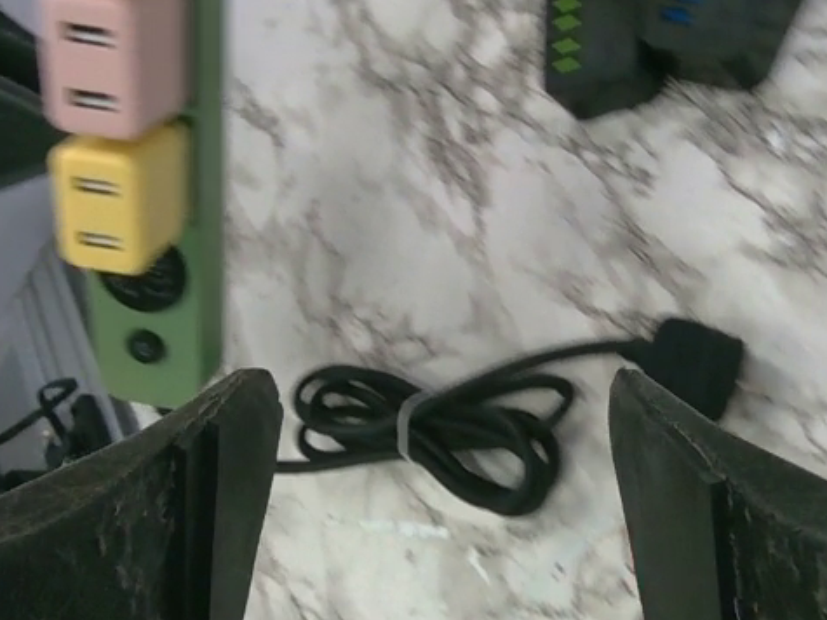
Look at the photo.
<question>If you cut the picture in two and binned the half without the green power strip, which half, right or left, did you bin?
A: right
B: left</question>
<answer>A: right</answer>
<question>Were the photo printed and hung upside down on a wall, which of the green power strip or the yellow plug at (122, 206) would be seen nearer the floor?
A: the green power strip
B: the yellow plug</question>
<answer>B: the yellow plug</answer>
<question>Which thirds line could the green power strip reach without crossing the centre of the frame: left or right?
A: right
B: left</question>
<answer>B: left</answer>
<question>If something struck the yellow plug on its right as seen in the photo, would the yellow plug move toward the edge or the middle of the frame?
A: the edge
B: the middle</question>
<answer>A: the edge</answer>
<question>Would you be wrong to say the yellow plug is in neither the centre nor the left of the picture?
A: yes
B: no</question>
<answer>A: yes</answer>
